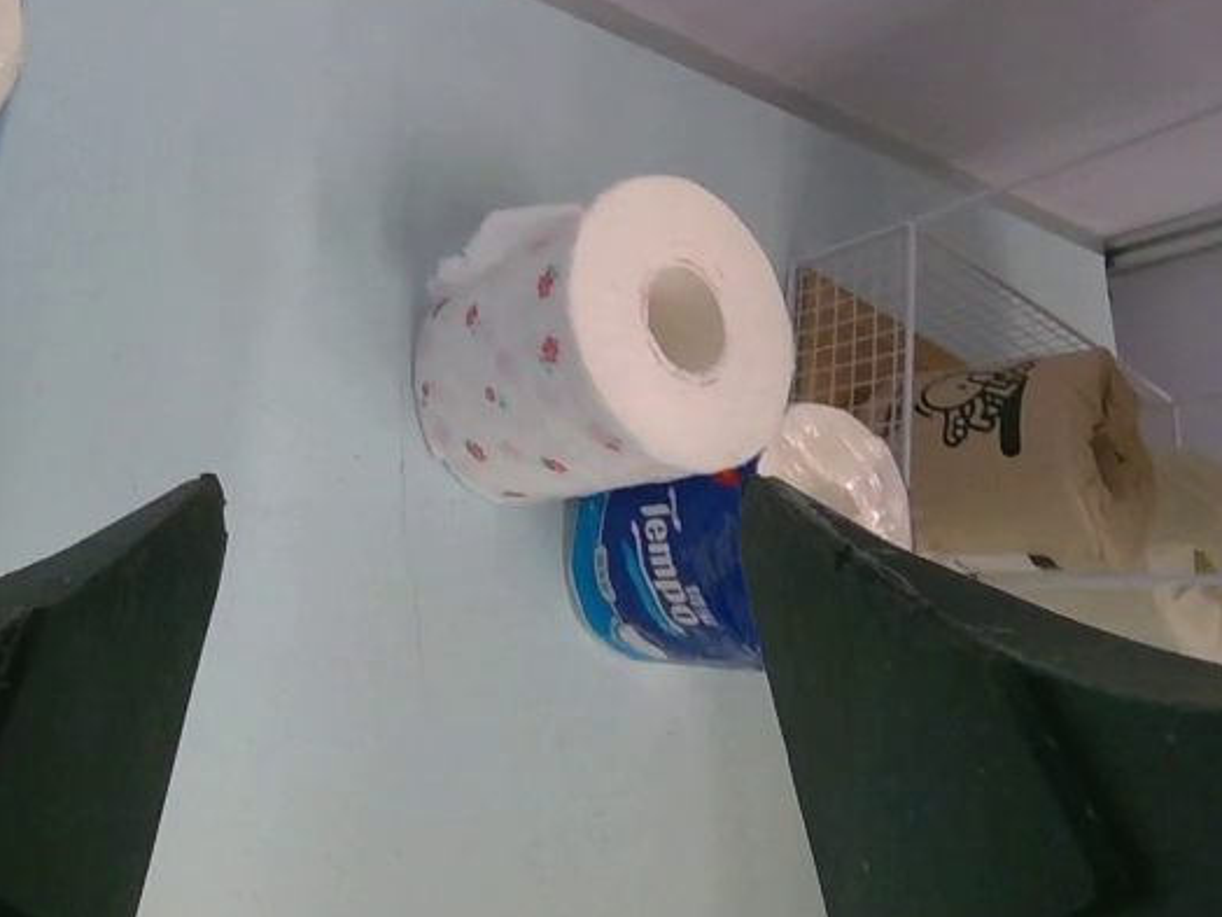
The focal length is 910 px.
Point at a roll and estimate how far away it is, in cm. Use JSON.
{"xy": [607, 344], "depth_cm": 30.2}
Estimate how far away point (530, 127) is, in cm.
45.3
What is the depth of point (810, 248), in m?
0.56
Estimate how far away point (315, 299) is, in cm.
37.3
